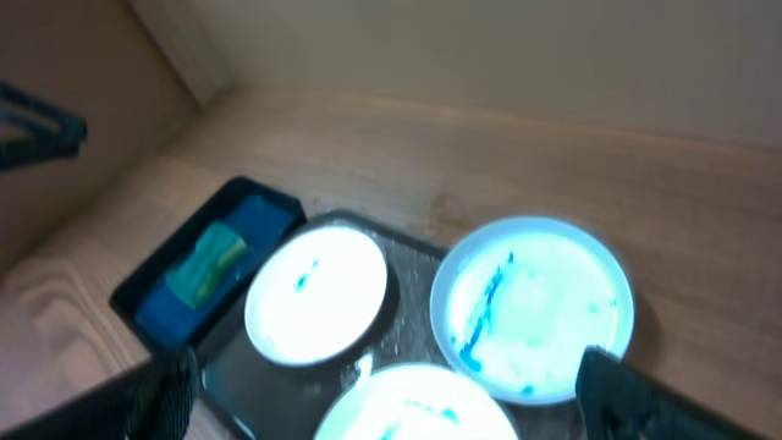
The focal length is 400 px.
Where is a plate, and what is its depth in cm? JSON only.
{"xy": [533, 295], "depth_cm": 39.6}
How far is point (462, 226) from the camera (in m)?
0.502
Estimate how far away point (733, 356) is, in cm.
33.1
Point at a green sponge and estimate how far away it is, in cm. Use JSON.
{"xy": [193, 279], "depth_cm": 54.0}
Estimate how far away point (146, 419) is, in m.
0.076
